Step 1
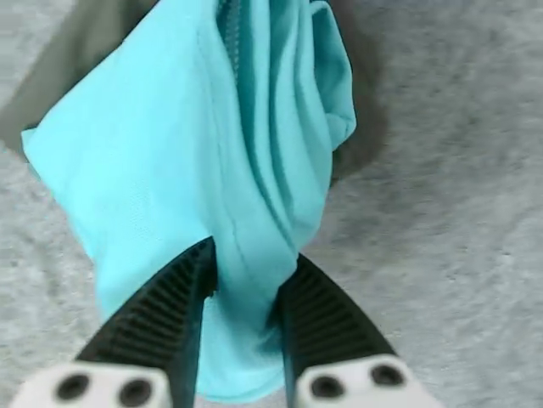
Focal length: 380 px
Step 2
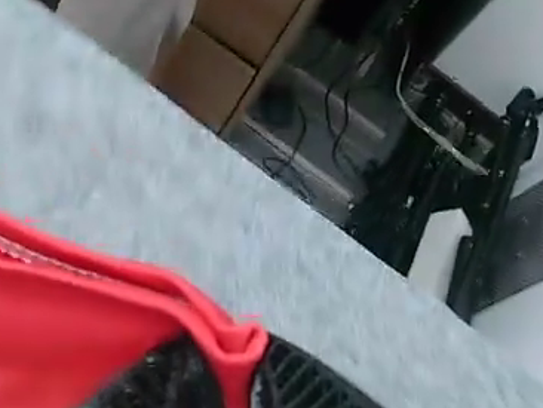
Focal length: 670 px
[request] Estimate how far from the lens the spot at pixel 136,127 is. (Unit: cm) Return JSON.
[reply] {"value_cm": 38.3}
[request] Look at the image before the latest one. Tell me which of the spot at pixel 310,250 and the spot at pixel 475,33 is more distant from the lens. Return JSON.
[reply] {"value": "spot at pixel 310,250"}
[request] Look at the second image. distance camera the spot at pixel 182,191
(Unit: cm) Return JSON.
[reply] {"value_cm": 37.5}
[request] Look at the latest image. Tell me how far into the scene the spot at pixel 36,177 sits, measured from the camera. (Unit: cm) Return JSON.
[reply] {"value_cm": 34.2}
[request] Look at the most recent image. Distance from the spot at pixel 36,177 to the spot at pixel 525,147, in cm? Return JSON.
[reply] {"value_cm": 120.2}
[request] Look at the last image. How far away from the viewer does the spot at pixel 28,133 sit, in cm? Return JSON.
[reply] {"value_cm": 35.2}
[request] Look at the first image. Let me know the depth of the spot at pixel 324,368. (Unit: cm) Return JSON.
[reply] {"value_cm": 8.0}
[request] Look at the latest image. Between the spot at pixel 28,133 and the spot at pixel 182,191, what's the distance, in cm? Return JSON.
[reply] {"value_cm": 8.4}
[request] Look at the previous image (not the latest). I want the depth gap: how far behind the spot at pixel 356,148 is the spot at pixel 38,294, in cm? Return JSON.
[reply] {"value_cm": 4.5}
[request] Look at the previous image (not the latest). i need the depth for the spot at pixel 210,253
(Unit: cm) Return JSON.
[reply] {"value_cm": 12.4}
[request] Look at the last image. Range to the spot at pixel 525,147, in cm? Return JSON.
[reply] {"value_cm": 136.1}
